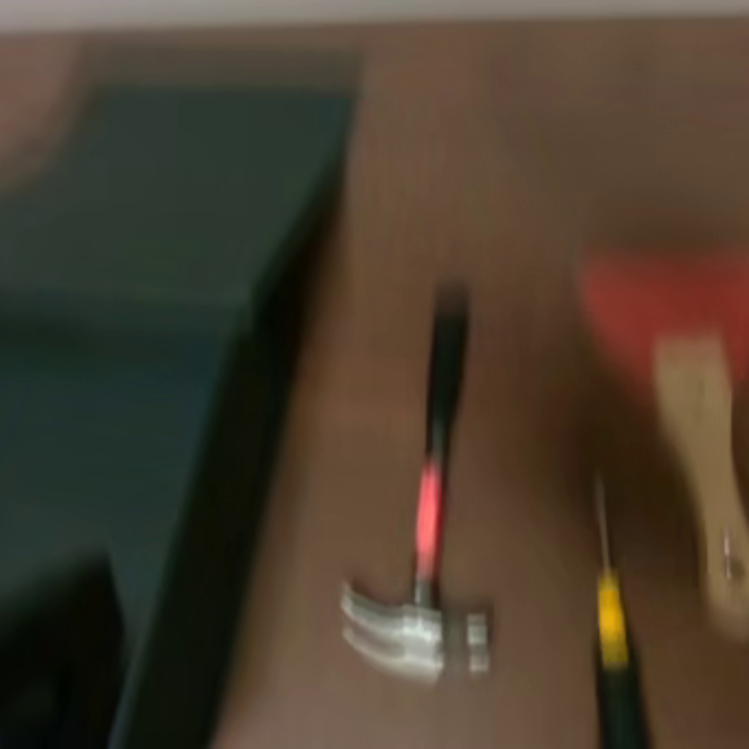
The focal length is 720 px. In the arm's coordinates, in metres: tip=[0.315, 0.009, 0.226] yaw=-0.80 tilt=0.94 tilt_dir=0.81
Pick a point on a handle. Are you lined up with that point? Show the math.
Handle: pixel (690, 363)
Going straight down, the gripper lands at: (481, 704)
Offset right in the picture ≈ 0.104 m
Offset up in the picture ≈ 0.150 m
Picture right, in the arm's axes = (cos(yaw), sin(yaw)) = (cos(-0.80), sin(-0.80)) = (0.697, -0.717)
Picture up, in the arm's axes = (-sin(yaw), cos(yaw)) = (0.717, 0.697)
Move = offset right × picture right + offset up × picture up = 0.104 × (0.697, -0.717) + 0.150 × (0.717, 0.697) = (0.180, 0.030) m
Goal = tip + move = (0.315, 0.009) + (0.180, 0.030) = (0.495, 0.039) m
Length of the move = √(0.180² + 0.030²) = 0.182 m
Lined up (within 0.02 m)? 0.182 ≥ 0.02, so no
